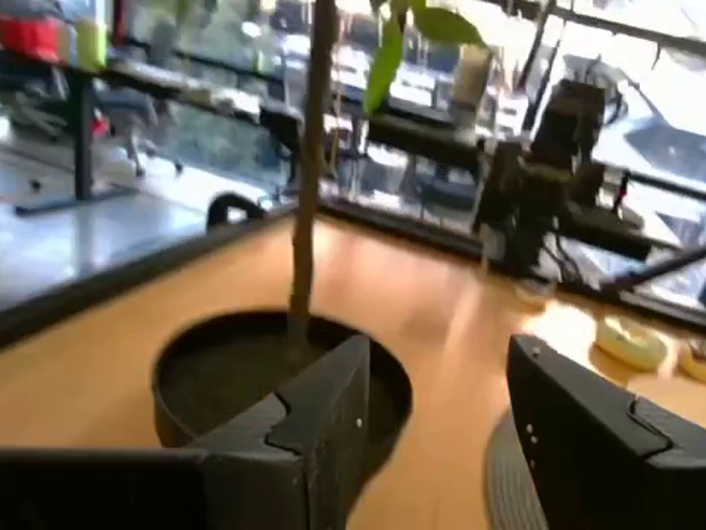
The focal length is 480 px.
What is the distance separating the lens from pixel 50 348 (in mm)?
363

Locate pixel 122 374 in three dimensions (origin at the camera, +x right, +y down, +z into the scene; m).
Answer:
(-0.162, 0.078, 0.350)

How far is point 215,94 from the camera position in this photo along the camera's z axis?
7.482 ft

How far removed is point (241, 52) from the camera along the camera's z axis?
3327 millimetres

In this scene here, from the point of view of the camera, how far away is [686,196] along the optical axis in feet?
10.251

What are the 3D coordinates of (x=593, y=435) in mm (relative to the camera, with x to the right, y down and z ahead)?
(34, 24, 63)

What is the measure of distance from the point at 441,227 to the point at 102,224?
8.012 ft

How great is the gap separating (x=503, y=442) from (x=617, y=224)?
77.6 centimetres

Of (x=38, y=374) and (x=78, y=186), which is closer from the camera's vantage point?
(x=38, y=374)

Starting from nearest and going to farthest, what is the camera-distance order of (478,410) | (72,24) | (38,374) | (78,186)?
1. (38,374)
2. (478,410)
3. (72,24)
4. (78,186)

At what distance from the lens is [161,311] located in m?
0.438

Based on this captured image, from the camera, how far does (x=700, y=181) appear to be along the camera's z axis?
3090mm

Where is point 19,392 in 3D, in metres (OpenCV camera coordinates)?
(-0.210, 0.081, 0.318)

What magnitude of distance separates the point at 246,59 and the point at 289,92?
0.361m

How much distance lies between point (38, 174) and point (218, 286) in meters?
3.328

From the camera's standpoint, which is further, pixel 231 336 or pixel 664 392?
pixel 664 392

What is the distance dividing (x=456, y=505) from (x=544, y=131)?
447 mm

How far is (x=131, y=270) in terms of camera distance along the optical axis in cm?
47.2

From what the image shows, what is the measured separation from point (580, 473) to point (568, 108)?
57.3cm

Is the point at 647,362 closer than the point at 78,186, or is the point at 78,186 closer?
the point at 647,362

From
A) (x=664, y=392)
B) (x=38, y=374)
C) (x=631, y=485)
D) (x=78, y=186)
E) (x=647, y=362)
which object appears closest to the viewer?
(x=631, y=485)

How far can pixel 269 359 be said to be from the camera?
26.6 cm

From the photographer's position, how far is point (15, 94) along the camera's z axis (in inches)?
130.51
